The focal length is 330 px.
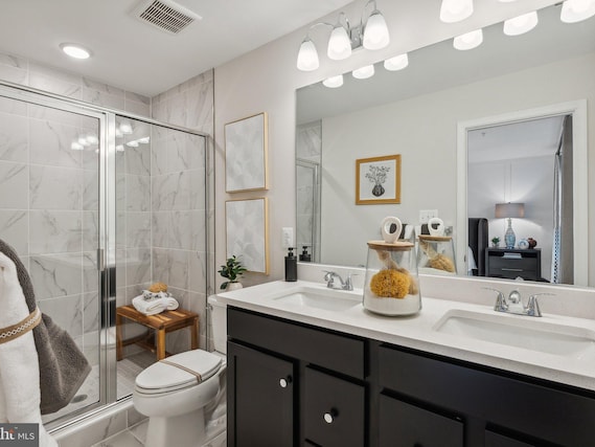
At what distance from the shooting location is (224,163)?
2360 mm

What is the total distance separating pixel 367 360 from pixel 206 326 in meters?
1.65

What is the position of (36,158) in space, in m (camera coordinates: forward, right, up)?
(1.89, -1.47, 0.37)

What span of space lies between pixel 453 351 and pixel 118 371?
6.45 feet

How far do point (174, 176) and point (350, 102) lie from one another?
136 centimetres

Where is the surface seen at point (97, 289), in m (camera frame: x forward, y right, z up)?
(1.97, -1.18, -0.39)

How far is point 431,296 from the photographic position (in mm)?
1444

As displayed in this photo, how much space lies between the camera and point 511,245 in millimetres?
1270

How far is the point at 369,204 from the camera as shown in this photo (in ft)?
5.38

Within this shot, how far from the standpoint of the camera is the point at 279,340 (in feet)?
4.20

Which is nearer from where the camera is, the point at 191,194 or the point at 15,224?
the point at 15,224

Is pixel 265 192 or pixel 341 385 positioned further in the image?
pixel 265 192

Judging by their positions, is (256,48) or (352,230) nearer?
(352,230)

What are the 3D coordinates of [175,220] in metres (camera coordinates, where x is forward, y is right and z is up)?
(2.37, -0.87, 0.02)

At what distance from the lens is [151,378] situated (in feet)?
5.49

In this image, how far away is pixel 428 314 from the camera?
3.90 feet

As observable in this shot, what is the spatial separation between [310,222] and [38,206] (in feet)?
4.98

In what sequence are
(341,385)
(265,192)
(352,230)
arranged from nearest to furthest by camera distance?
(341,385), (352,230), (265,192)

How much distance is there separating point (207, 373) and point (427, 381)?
1.22m

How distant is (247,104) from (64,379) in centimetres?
187

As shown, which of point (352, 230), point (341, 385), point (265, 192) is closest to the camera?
point (341, 385)

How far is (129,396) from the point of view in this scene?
2.03 metres

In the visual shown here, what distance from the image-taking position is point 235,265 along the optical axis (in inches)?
84.3
